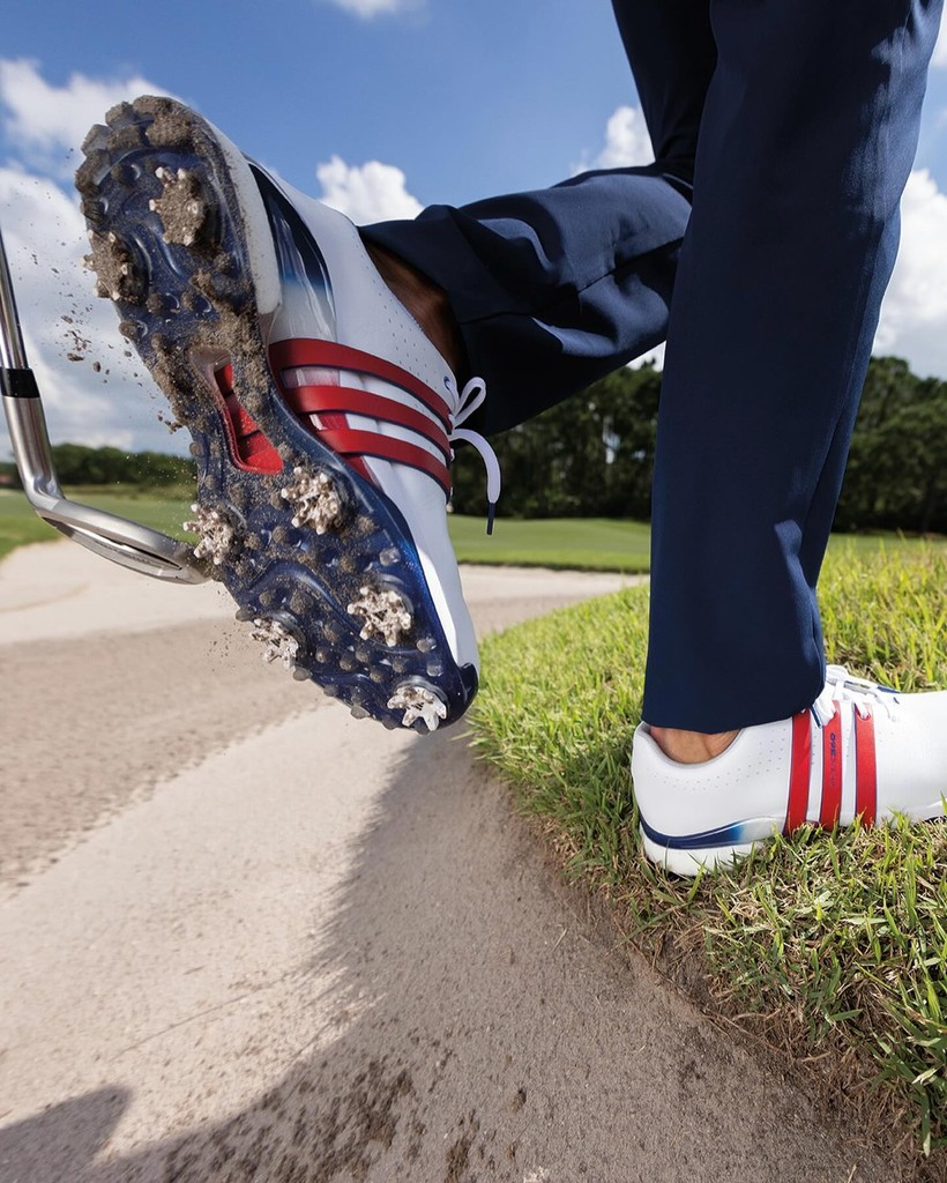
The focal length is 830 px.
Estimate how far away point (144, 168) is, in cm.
32.2
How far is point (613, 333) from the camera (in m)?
0.424
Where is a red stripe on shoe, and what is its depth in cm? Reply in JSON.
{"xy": [357, 365], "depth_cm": 36.0}
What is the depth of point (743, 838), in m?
0.388
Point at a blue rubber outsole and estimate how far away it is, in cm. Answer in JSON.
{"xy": [252, 505], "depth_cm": 35.9}
